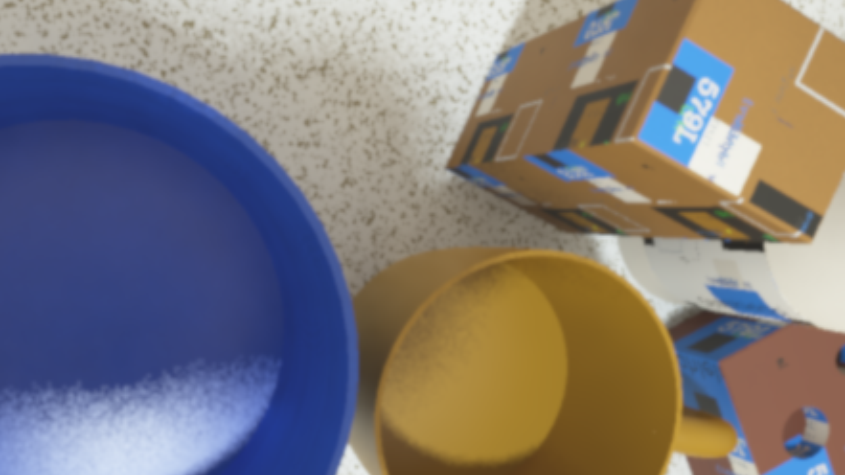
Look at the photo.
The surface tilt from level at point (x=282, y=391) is 85 degrees.
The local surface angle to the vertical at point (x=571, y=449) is 2 degrees.
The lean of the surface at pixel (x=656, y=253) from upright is 0 degrees.
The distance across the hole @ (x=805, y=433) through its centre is 0.015 m.
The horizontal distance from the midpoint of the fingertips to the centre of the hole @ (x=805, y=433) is 0.155 m.
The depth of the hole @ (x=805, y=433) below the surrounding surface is 0.009 m.
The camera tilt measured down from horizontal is 72 degrees.
